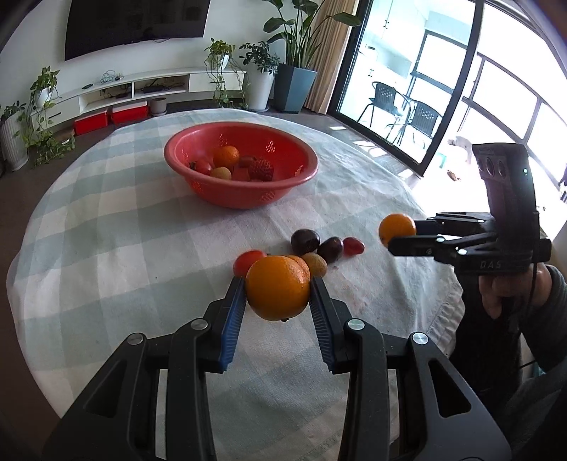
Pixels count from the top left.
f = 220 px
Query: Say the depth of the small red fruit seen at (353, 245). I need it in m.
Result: 0.255 m.
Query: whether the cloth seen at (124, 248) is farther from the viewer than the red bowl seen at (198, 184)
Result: No.
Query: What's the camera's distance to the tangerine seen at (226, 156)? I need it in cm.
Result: 31.7 cm.
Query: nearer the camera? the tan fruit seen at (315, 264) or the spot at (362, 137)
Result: The tan fruit seen at (315, 264).
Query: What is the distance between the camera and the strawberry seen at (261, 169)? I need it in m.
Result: 0.315 m.
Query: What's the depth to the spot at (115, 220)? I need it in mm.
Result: 213 mm.
